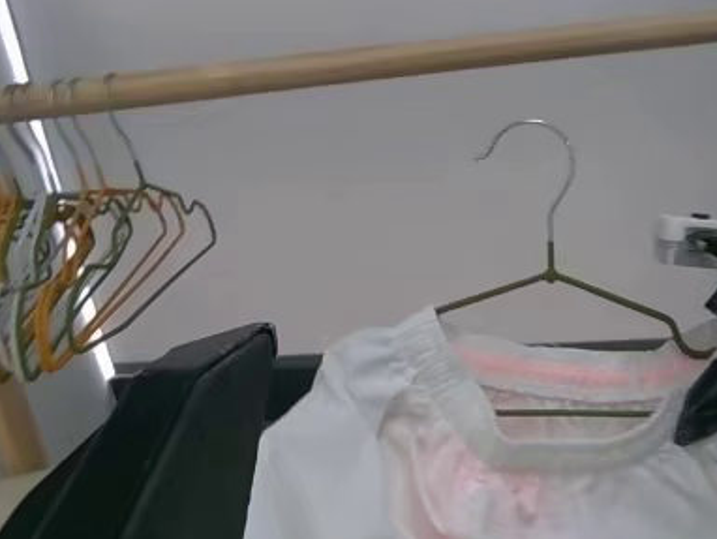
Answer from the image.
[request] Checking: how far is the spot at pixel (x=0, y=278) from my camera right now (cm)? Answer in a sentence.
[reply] The distance between the camera and the spot at pixel (x=0, y=278) comes out to 61.2 cm.
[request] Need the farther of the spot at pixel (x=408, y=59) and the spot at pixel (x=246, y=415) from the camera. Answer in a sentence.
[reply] From the camera's viewpoint, the farther of the spot at pixel (x=408, y=59) and the spot at pixel (x=246, y=415) is the spot at pixel (x=408, y=59).
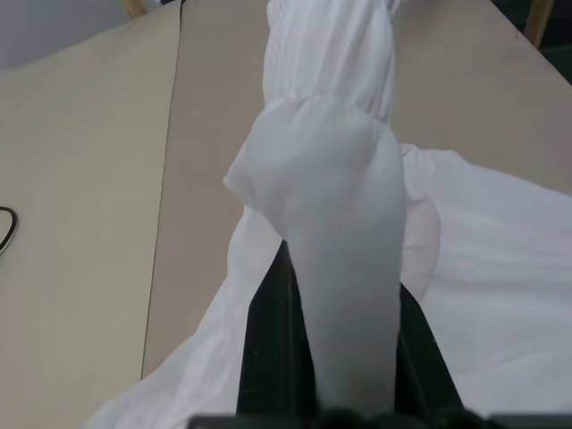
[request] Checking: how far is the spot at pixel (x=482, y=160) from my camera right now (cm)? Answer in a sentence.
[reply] The distance between the camera and the spot at pixel (x=482, y=160) comes out to 26.2 cm.
